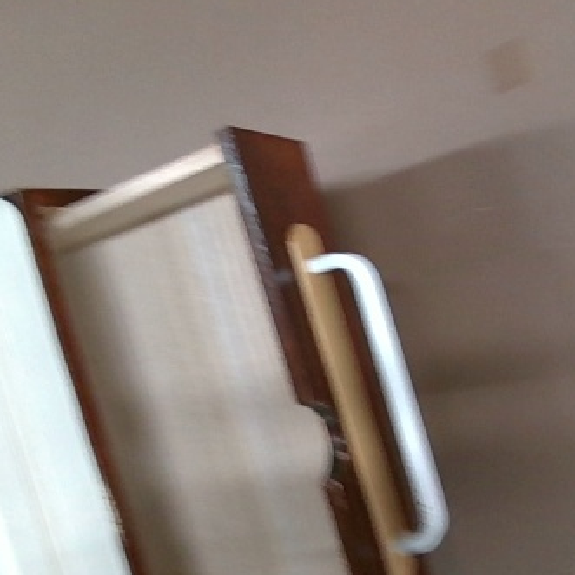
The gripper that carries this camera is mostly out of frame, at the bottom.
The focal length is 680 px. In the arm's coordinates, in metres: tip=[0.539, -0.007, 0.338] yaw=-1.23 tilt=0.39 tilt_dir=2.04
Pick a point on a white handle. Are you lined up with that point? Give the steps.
White handle: at (362, 273)
Where the gripper would land: (545, 327)
Offset right in the picture ≈ -0.079 m
Offset up in the picture ≈ 0.049 m
Picture right, in the arm's axes = (cos(yaw), sin(yaw)) = (cos(-1.23), sin(-1.23)) = (0.334, -0.942)
Picture up, in the arm's axes = (-sin(yaw), cos(yaw)) = (0.942, 0.334)
Move = offset right * picture right + offset up * picture up = -0.079 * (0.334, -0.942) + 0.049 * (0.942, 0.334) = (0.020, 0.091) m
New position = tip + move = (0.539, -0.007) + (0.020, 0.091) = (0.559, 0.084) m
Length of the move = sqrt(0.020^2 + 0.091^2) = 0.093 m
Lined up (within 0.02 m)? 0.093 >= 0.02, so no
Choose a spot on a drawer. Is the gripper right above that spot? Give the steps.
Drawer: at (273, 499)
Where the gripper would land: (545, 327)
Offset right in the picture ≈ -0.151 m
Offset up in the picture ≈ -0.099 m
Picture right, in the arm's axes = (cos(yaw), sin(yaw)) = (cos(-1.23), sin(-1.23)) = (0.334, -0.942)
Picture up, in the arm's axes = (-sin(yaw), cos(yaw)) = (0.942, 0.334)
Move = offset right * picture right + offset up * picture up = -0.151 * (0.334, -0.942) + (-0.099) * (0.942, 0.334) = (-0.144, 0.109) m
New position = tip + move = (0.539, -0.007) + (-0.144, 0.109) = (0.395, 0.102) m
Length of the move = sqrt((-0.144)^2 + 0.109^2) = 0.181 m
Lined up (within 0.02 m)? 0.181 >= 0.02, so no
